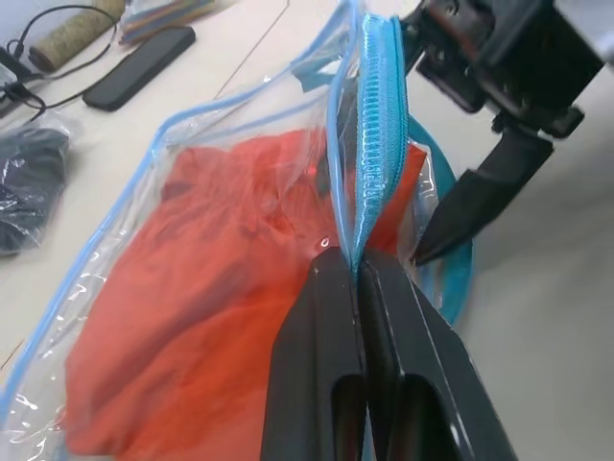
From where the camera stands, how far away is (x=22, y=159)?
333 mm

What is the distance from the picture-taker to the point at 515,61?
125 millimetres

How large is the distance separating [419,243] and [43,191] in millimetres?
328

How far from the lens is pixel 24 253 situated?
0.322m

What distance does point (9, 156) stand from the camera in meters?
0.336

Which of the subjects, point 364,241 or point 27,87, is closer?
point 364,241

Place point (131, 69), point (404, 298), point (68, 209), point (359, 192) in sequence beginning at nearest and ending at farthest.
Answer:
point (404, 298) < point (359, 192) < point (68, 209) < point (131, 69)

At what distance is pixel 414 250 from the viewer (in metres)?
0.165

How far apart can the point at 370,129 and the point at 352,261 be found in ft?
0.123

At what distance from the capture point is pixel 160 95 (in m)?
0.436

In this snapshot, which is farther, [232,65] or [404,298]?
[232,65]

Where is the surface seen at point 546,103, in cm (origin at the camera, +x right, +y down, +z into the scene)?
(8.7, -4.7, 13.6)

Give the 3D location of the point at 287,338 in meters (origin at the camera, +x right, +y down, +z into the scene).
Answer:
(-0.003, 0.018, 0.064)

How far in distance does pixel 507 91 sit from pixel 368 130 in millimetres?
71

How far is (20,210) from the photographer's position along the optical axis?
0.334m

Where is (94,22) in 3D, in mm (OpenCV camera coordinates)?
(-331, -327, 582)

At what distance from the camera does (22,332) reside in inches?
9.79

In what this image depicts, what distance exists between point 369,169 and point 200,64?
0.431 metres

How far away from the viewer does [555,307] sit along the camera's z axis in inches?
6.43

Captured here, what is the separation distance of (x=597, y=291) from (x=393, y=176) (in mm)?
129

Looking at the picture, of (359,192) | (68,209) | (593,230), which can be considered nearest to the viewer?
(359,192)

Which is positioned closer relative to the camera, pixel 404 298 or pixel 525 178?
pixel 404 298
